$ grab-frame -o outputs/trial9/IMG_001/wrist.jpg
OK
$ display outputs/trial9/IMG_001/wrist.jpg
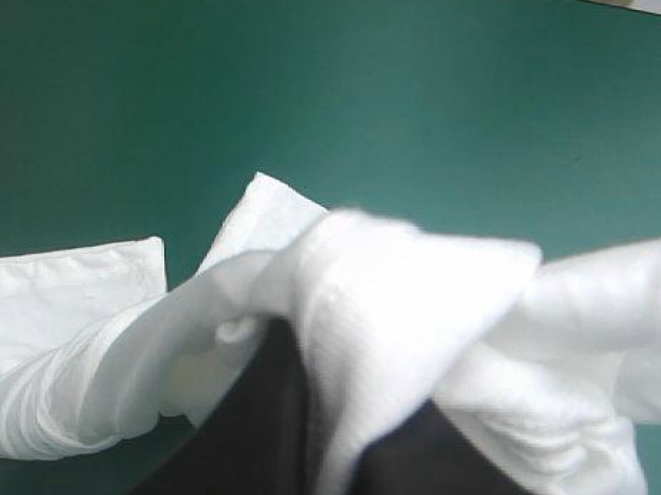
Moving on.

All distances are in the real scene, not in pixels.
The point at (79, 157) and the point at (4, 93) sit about 7.7 cm from each other.
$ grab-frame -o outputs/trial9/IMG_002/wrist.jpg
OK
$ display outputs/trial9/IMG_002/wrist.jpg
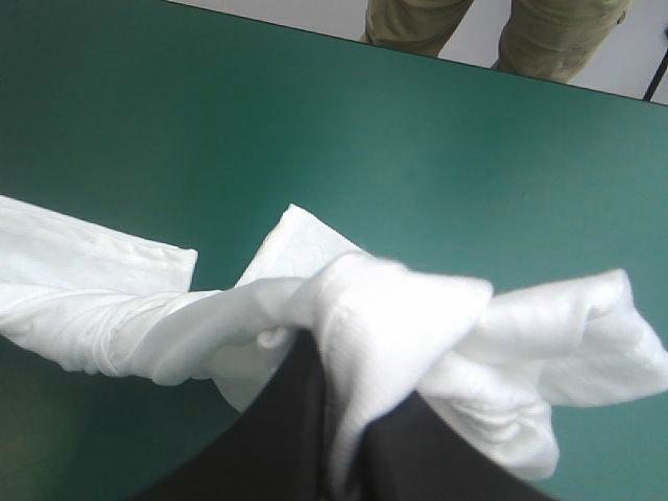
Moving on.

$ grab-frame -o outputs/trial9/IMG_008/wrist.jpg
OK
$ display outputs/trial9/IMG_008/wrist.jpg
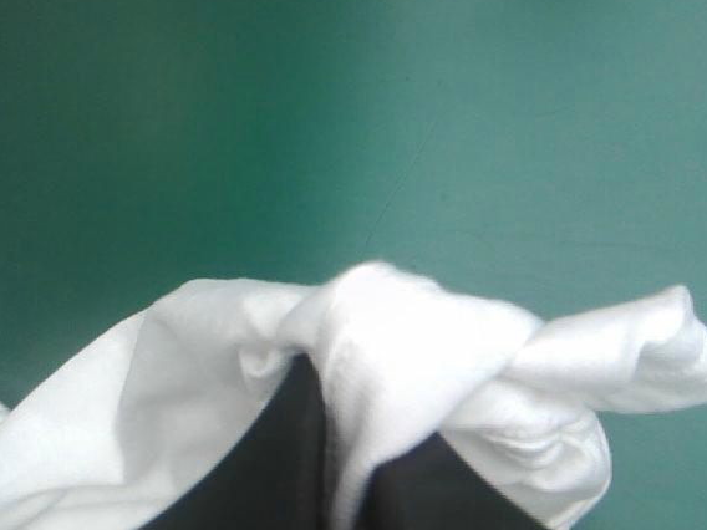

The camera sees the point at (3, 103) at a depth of 32.4 cm.
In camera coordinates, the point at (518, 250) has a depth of 26.0 cm.
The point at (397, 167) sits 27.8 cm from the camera.
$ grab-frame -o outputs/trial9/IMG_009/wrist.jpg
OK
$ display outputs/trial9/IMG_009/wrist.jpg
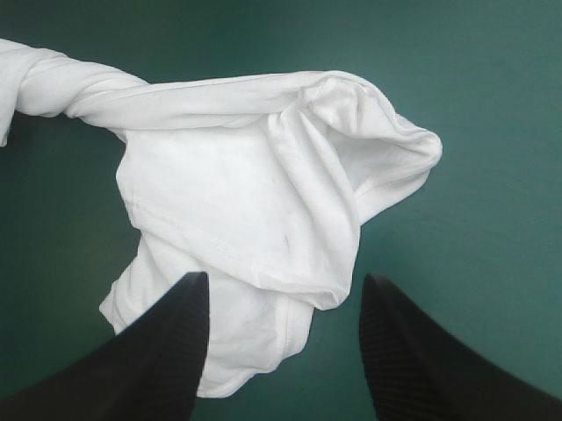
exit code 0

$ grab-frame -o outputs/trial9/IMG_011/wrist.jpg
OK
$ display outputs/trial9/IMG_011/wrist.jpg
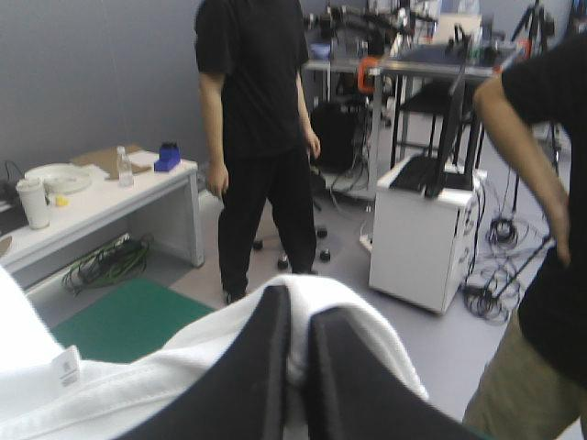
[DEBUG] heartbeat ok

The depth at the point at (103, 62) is 244.0 cm.
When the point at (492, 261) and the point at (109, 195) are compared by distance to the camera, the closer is the point at (109, 195).
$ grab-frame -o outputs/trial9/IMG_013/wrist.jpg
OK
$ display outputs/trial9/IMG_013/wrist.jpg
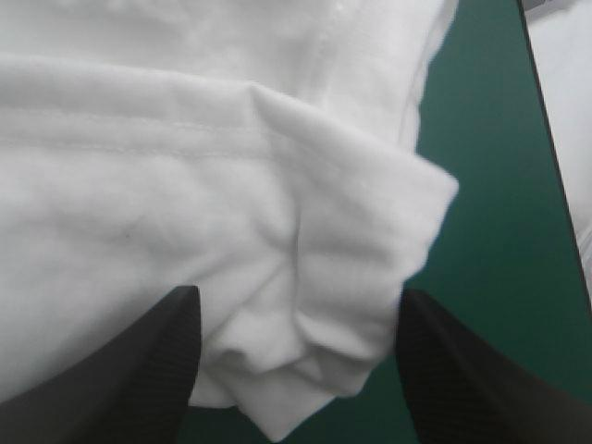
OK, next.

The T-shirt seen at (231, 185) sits 13.4 cm from the camera.
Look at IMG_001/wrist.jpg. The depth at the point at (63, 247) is 45.2 cm.
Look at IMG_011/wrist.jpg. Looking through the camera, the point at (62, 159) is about 236.1 cm away.
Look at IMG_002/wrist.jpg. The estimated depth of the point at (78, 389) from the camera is 40.1 cm.
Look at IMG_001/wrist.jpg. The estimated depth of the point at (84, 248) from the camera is 43.1 cm.
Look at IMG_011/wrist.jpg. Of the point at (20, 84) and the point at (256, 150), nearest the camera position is the point at (256, 150).
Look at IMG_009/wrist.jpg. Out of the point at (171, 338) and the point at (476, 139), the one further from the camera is the point at (476, 139).
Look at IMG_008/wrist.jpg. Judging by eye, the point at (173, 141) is 30.2 cm from the camera.
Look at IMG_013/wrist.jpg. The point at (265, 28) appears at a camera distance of 15.0 cm.
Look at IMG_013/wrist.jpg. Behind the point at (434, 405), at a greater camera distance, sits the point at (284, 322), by 3.7 cm.
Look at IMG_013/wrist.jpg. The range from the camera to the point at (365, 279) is 12.2 cm.
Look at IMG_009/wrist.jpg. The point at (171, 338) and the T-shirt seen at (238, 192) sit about 23.6 cm from each other.
